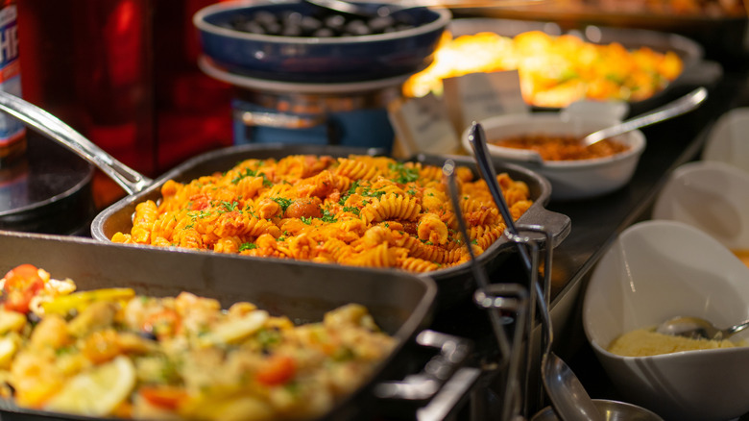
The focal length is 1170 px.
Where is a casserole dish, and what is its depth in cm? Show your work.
Pixel: (551, 76)
Edge pixels: (413, 76), (695, 64)
Apparent span = √((695 - 413)² + (76 - 64)²) = 282 px
Actual span ≈ 31.2 cm
Depth = focal length · actual span / apparent span = 1170 · 31.2 / 282 = 129.4 cm
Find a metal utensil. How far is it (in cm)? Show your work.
Pixel: (650, 116)
Edge pixels: (582, 142), (707, 94)
Apparent span = √((707 - 582)² + (142 - 94)²) = 134 px
Actual span ≈ 10.8 cm
Depth = focal length · actual span / apparent span = 1170 · 10.8 / 134 = 94.3 cm
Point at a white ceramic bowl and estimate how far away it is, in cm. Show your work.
Pixel: (566, 171)
Edge pixels: (466, 131), (633, 171)
Apparent span = √((633 - 466)² + (171 - 131)²) = 172 px
Actual span ≈ 13.1 cm
Depth = focal length · actual span / apparent span = 1170 · 13.1 / 172 = 89.1 cm
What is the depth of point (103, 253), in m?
0.660
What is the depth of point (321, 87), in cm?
92.1
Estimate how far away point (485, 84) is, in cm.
102.3
